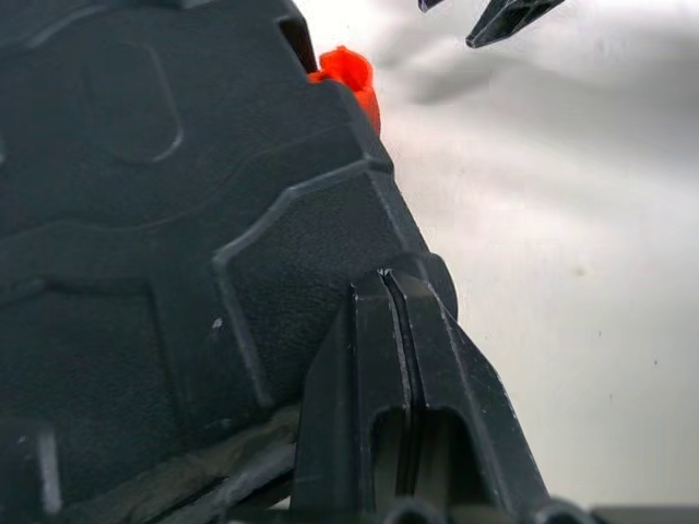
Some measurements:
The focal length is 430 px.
<question>Give the depth of the case at [153, 207] relative to the camera. Report lengths in mm. Roughly is fine.</question>
<answer>approximately 109 mm</answer>
<question>Say which is more distant from the camera: the surface at [76, 292] or the surface at [115, 34].</question>
<answer>the surface at [115, 34]</answer>
<question>What's the 3D distance the surface at [549, 345] to the case at [153, 207], in mm? Roughly is fine.</question>
<answer>approximately 147 mm</answer>
